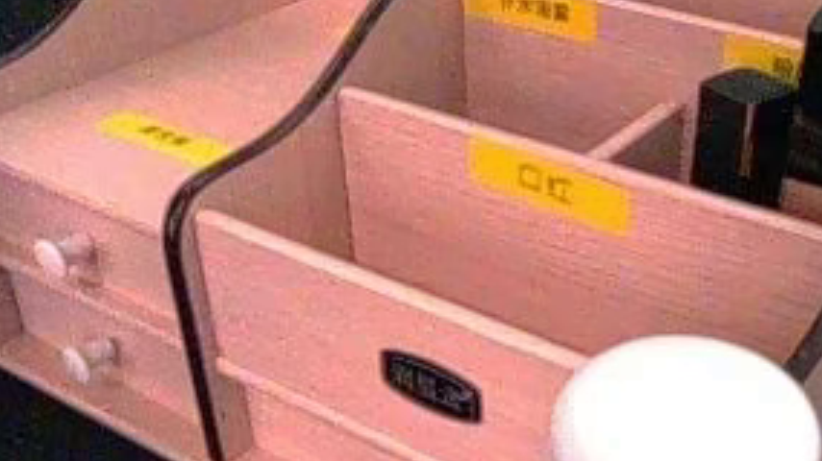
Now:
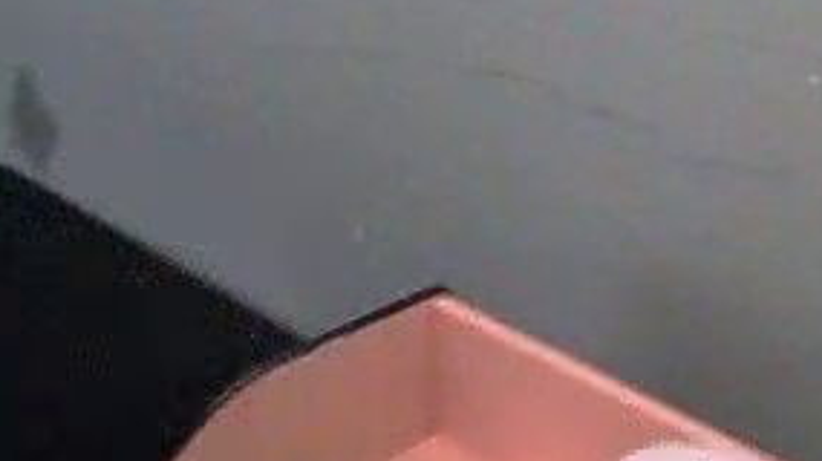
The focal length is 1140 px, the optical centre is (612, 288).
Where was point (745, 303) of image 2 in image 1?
out of view
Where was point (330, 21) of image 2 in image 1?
out of view
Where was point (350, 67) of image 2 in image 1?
out of view
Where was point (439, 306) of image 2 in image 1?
out of view
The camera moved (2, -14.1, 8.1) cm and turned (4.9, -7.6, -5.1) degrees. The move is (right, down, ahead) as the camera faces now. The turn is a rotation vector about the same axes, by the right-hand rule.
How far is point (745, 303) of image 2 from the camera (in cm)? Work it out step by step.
Same point in image 1: out of view, so can't triangulate
Estimated depth ≈ 41.7 cm
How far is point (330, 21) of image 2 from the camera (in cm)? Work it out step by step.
Same point in image 1: out of view, so can't triangulate
Estimated depth ≈ 51.4 cm
